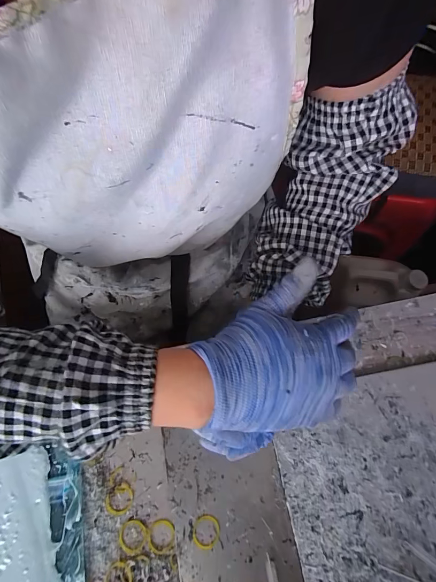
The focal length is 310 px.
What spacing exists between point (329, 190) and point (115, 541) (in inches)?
17.04

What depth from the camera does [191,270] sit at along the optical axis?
42.4 centimetres

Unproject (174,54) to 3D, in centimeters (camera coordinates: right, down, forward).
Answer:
(-2.1, -11.3, 14.7)

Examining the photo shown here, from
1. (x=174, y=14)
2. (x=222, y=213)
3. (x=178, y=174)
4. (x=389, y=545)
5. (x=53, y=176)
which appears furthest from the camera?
(x=389, y=545)

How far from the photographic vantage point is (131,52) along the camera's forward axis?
5.90 inches

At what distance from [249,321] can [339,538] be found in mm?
262

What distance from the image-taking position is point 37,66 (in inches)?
5.14

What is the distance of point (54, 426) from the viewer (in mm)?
205

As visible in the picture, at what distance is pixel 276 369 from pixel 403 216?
28.16 inches

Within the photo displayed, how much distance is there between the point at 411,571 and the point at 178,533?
0.238 meters

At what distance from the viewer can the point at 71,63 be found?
141 millimetres

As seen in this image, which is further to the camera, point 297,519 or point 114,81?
point 297,519

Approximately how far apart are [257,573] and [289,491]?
0.083m

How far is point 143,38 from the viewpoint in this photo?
0.146m

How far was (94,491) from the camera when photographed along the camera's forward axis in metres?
0.339

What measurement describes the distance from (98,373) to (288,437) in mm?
235

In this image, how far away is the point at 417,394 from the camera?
0.358m

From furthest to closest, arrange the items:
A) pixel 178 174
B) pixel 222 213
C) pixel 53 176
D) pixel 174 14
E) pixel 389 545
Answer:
pixel 389 545, pixel 222 213, pixel 178 174, pixel 53 176, pixel 174 14

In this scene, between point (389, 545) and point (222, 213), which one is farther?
point (389, 545)

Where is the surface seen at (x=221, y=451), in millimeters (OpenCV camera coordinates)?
(3, 155, 299)

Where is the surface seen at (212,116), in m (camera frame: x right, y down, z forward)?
(-0.003, -0.102, 0.179)

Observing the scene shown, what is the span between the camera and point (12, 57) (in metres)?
0.120

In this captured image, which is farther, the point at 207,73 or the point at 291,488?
the point at 291,488
